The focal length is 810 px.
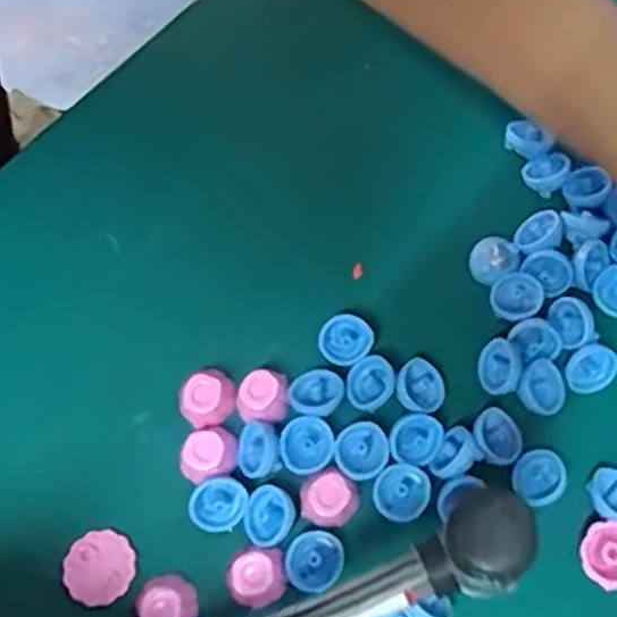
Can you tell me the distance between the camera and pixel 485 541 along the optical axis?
204 millimetres

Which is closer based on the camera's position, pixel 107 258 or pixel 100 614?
pixel 100 614

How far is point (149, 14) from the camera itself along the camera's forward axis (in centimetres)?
118.8

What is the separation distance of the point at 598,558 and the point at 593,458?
34mm

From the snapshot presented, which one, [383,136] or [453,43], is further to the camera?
[383,136]

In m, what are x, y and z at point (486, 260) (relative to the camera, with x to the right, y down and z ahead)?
(0.068, -0.018, 0.305)

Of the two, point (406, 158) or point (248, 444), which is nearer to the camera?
point (248, 444)

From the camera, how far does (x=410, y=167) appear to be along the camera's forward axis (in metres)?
0.33

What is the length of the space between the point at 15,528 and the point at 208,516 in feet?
0.22

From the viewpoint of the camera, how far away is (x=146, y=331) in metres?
0.32

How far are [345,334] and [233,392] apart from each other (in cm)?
4.6

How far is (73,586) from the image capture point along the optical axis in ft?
0.94

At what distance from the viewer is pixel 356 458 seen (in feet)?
0.94

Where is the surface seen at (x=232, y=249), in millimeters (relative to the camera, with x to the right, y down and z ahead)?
(-30, -24, 325)

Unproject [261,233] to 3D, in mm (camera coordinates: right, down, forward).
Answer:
(-19, -30, 327)

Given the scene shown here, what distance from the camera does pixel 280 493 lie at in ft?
0.94

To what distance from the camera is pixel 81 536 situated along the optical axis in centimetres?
29.0

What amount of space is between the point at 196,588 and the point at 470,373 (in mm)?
121

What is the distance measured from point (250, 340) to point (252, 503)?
60 mm

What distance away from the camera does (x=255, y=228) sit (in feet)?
1.07

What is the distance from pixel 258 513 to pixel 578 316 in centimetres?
13.5
